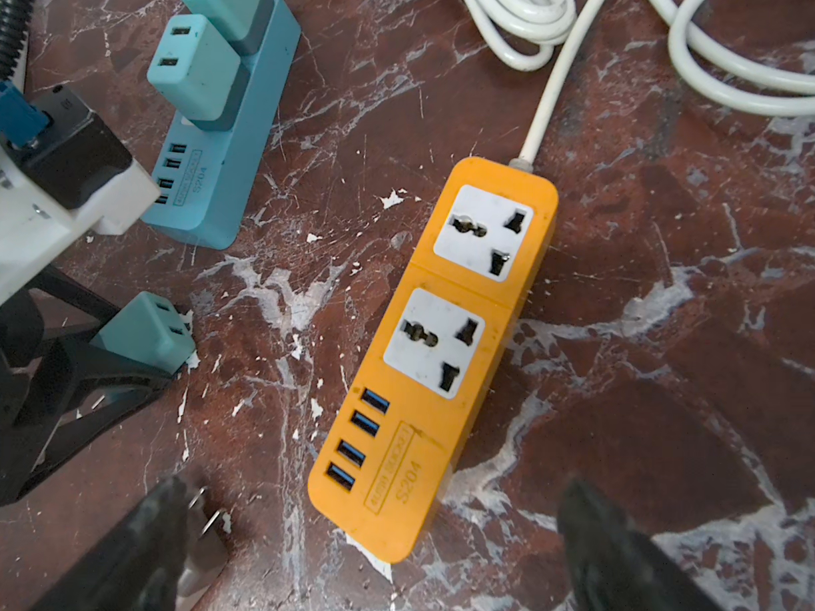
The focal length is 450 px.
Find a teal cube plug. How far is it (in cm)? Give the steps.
Location: (147, 334)
Opposite edges: (115, 316), (194, 347)
Apparent span = √((194 - 115)² + (347 - 316)²) = 85 px
Physical span ≈ 4.6 cm
Distance from the camera = focal length × physical span / apparent span = 450 × 4.6 / 85 = 24.4 cm
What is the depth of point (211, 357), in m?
0.258
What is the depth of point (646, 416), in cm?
18.5
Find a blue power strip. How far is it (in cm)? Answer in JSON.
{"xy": [209, 162], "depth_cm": 26.3}
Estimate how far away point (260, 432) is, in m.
0.235
